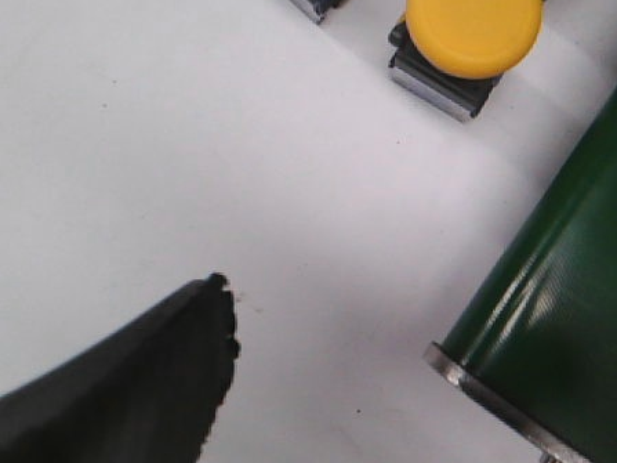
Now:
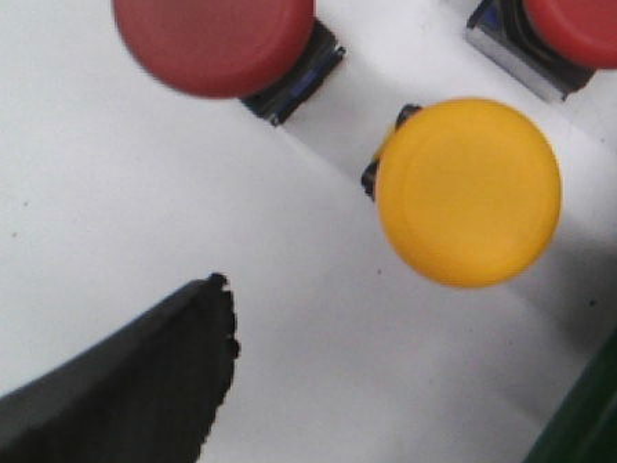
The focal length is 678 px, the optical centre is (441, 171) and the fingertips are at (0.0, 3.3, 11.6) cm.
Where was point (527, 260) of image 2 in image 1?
[515, 55]
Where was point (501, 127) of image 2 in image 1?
out of view
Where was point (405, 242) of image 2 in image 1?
[425, 39]
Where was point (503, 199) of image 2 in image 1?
[497, 11]
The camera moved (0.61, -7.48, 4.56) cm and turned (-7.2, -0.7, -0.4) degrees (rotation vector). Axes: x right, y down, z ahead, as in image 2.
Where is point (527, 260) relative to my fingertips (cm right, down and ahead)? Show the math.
Same point in image 1: (515, 55)
Lens distortion: small
Without the rotation = (515, 55) rotated by (7.2, 0.7, 0.4) degrees = (527, -35)
Parallax in y = -35 - 260 = -295 px
Pixels from centre = -35 - 171 = -206 px
Depth = (focal length · move down - pixels from centre · move ahead) / parallax = (678 · (-7.48) - (-206) · 4.56) / (-295) = (-5071.44 - (-939.36)) / (-295) = -4132.08 / (-295) = 14.0 cm
Right of the camera = (x - centre x) · depth / focal length = (527 - 441) · 14.0 / 678 = 1.8 cm
Down from the camera = (y - centre y) · depth / focal length = (260 - 171) · 14.0 / 678 = 1.8 cm
From the fingertips = (right, down, depth) - fingertips = (1.8, 1.8, 14.0) - (0.0, 3.3, 11.6) = (1.8, -1.5, 2.4) cm
Would the fingertips close on that exact spot? no
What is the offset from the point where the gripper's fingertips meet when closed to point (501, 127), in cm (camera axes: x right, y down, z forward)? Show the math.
Same point in image 1: out of view, so can't triangulate
Estimated depth ≈ 14.0 cm
Right of the camera = (x - centre x) · depth / focal length = (501 - 441) · 14.0 / 678 = 1.2 cm
Down from the camera = (y - centre y) · depth / focal length = (127 - 171) · 14.0 / 678 = -0.9 cm
From the fingertips = (right, down, depth) - fingertips = (1.2, -0.9, 14.0) - (0.0, 3.3, 11.6) = (1.2, -4.2, 2.4) cm
Would the fingertips close on that exact spot? no
